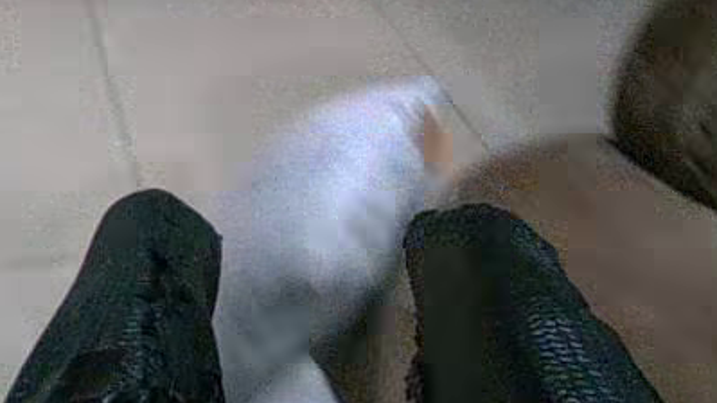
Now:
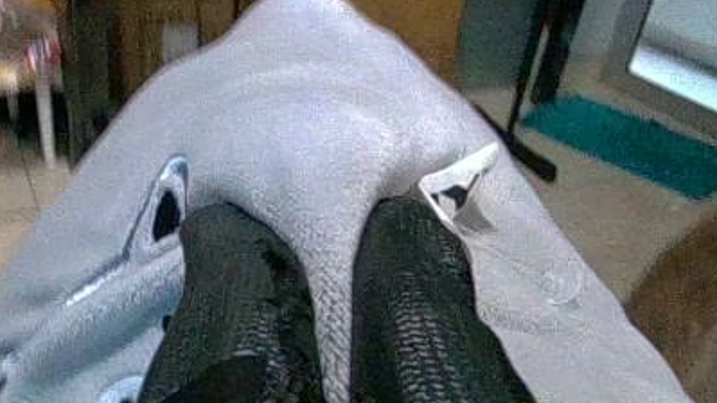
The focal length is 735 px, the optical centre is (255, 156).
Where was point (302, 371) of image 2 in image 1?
on the gripper
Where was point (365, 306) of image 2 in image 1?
on the gripper
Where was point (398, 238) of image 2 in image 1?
on the gripper
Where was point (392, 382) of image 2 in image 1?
on the gripper
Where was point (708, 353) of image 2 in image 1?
out of view
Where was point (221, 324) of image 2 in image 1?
on the gripper
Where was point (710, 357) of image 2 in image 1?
out of view
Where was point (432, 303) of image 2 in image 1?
on the gripper
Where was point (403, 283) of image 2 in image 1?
on the gripper
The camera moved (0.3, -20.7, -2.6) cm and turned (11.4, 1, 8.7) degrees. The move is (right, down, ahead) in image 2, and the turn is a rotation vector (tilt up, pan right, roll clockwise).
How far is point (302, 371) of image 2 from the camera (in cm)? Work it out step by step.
In image 1: it moves with the camera, so can't triangulate
Depth ~ 6.3 cm
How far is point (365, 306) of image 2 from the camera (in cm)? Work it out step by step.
In image 1: it moves with the camera, so can't triangulate
Depth ~ 7.1 cm
